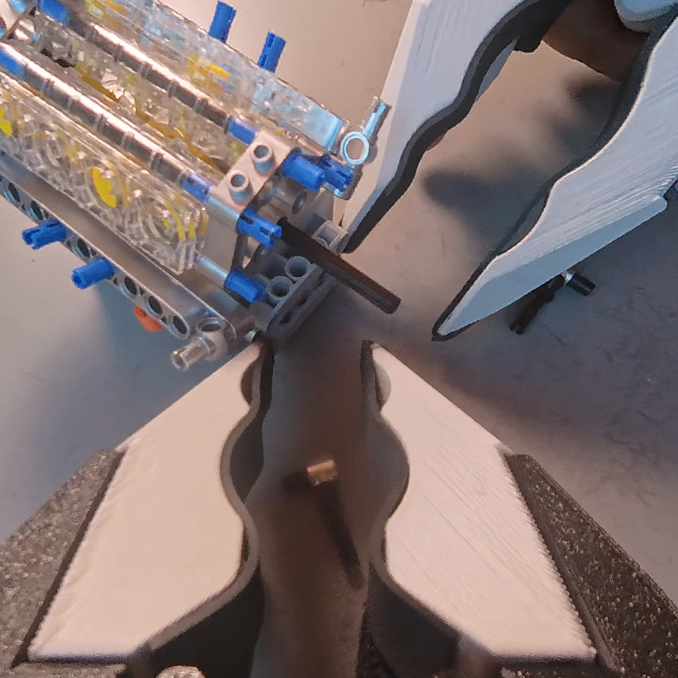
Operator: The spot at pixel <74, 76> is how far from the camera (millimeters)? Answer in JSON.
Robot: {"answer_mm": 129}
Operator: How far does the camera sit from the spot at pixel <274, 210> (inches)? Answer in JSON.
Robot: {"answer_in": 5.1}
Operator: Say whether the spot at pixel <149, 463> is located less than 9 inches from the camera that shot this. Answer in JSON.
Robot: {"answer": true}
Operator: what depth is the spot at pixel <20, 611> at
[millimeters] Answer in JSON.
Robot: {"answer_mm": 62}
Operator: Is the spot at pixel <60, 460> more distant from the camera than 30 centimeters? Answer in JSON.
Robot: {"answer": false}
